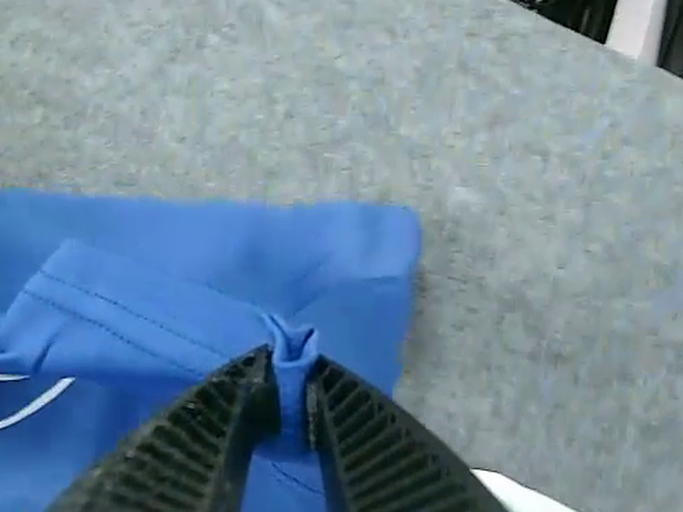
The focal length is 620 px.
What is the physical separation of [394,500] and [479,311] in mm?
207

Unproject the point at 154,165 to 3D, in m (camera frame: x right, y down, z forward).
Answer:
(-0.083, -0.040, 0.279)

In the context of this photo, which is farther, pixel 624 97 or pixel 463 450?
pixel 624 97

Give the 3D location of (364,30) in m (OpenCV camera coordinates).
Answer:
(0.011, -0.109, 0.306)

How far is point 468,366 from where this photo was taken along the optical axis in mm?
281

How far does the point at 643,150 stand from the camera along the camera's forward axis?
31.3cm

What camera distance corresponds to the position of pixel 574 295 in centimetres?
29.5

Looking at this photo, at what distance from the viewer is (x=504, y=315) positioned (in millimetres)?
289

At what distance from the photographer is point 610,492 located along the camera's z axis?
0.279 metres

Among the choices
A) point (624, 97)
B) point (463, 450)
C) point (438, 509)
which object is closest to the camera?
point (438, 509)

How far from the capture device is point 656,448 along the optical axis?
287 millimetres

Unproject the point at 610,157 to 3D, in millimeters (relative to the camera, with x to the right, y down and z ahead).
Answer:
(131, -48, 310)

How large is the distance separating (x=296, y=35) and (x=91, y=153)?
0.361 feet

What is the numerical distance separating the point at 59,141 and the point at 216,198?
74mm

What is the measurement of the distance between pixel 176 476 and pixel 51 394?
0.150 metres

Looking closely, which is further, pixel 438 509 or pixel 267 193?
pixel 267 193

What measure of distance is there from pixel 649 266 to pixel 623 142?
0.204 ft

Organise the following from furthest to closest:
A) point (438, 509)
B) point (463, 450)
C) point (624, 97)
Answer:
1. point (624, 97)
2. point (463, 450)
3. point (438, 509)

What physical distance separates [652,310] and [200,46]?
0.246 metres

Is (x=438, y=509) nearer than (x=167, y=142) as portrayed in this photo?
Yes

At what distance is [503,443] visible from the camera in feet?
0.902

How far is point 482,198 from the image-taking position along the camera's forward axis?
29.9 centimetres

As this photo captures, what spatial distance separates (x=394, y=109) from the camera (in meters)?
0.301
